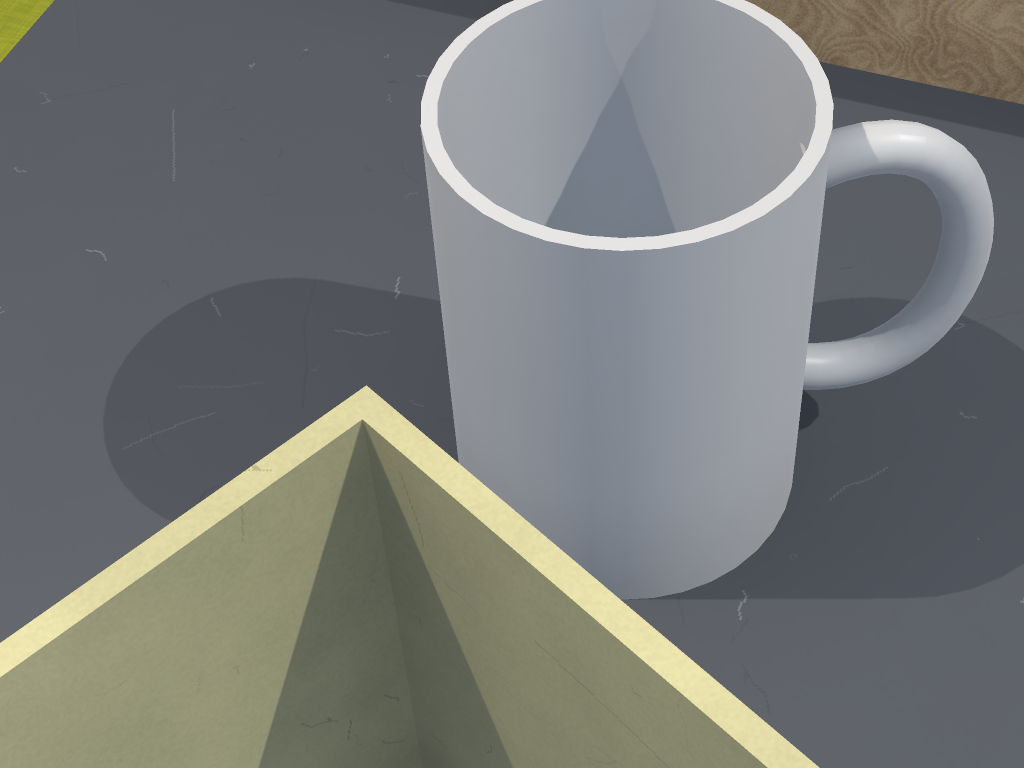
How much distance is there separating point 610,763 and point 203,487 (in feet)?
0.554

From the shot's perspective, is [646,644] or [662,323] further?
[662,323]

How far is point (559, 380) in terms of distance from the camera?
33.2cm

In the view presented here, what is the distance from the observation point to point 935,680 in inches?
14.38

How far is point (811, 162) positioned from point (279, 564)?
117 mm

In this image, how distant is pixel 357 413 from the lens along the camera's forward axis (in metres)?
0.261

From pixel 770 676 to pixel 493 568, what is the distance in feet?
0.428

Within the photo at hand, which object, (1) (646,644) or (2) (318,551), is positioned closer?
(1) (646,644)

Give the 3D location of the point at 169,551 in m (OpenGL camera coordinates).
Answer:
(-0.046, -0.023, -0.247)

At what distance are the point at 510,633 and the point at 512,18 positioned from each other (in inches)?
5.26

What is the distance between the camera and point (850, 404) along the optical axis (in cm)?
41.2

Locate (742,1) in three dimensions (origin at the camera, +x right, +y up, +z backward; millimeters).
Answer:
(43, 72, -344)

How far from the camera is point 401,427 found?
0.259 meters

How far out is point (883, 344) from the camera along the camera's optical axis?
0.382 meters

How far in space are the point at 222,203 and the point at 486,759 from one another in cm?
20.5

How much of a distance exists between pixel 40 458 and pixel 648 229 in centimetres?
14.6

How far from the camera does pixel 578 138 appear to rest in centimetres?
37.6

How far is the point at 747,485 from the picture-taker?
0.365 m

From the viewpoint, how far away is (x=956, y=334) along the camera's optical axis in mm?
424

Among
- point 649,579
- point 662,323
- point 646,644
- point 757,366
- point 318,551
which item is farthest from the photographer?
point 649,579

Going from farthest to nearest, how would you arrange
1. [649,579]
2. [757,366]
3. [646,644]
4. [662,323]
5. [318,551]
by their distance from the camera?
[649,579] > [757,366] > [662,323] > [318,551] > [646,644]

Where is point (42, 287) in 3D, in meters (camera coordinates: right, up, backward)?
(-0.115, 0.024, -0.448)

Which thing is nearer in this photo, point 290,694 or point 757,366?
point 290,694
